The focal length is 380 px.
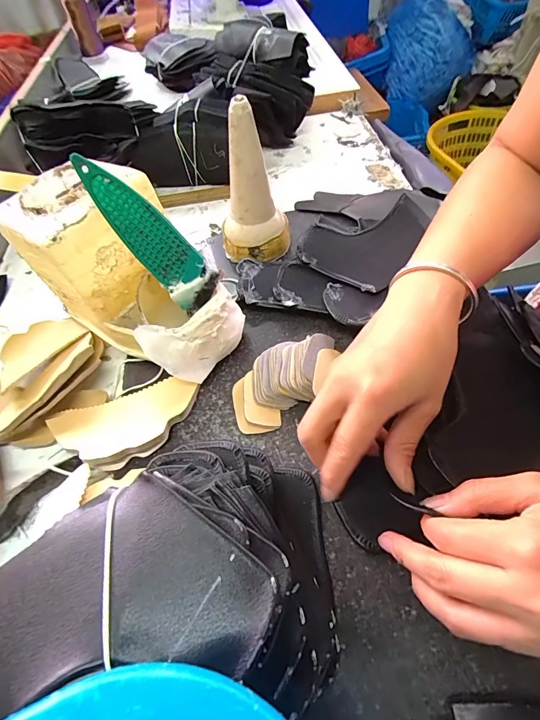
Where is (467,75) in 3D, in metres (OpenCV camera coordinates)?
(0.919, -1.324, 1.746)

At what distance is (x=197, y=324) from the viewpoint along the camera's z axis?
0.941 feet

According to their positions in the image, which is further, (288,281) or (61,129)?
(61,129)

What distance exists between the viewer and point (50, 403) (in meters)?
0.306

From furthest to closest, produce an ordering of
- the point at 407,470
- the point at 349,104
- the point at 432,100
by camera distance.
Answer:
the point at 432,100
the point at 349,104
the point at 407,470

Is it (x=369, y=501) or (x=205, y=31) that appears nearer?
(x=369, y=501)

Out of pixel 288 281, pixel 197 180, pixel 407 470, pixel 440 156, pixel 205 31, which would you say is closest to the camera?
pixel 407 470

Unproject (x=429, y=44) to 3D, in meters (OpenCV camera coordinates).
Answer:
(0.745, -1.469, 1.748)

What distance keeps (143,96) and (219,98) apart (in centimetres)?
34.4

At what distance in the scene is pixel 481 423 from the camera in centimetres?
25.6

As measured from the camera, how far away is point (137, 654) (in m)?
0.141

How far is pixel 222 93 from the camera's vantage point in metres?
0.498

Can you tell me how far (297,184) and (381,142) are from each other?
153mm

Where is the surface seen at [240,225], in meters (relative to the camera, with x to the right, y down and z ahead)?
(-0.029, -0.135, 0.377)

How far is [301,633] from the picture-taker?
15.4cm

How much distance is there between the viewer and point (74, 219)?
27.2 centimetres

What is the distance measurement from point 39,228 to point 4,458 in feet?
0.624

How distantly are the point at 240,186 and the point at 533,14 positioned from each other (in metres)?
2.140

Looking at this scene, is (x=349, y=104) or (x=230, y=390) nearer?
(x=230, y=390)

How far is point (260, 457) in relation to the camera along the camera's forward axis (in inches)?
10.13

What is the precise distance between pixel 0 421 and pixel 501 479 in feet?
1.196

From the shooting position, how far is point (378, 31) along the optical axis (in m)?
1.852

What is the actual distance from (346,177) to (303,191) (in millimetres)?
61
